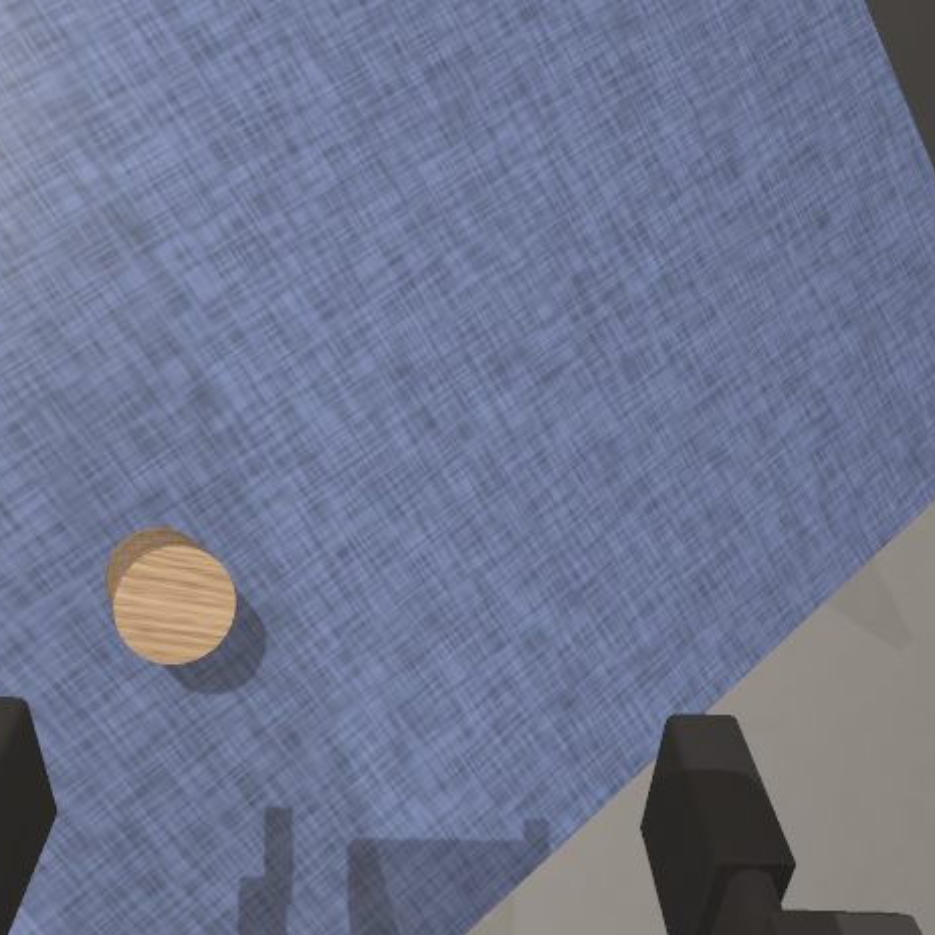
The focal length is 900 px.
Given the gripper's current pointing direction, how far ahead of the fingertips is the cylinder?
14.6 centimeters

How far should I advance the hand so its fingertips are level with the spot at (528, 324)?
29.8 centimeters

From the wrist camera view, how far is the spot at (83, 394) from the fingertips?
25.3 centimeters

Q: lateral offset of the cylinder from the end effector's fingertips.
left 7.1 centimeters

